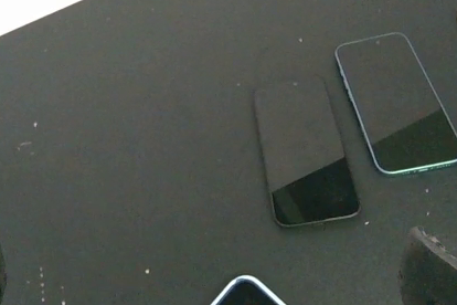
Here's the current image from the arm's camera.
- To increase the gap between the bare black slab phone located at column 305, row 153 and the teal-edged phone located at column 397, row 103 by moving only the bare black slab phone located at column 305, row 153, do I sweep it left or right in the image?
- left
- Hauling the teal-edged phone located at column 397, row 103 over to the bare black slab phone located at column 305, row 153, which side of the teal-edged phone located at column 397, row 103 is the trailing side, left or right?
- right
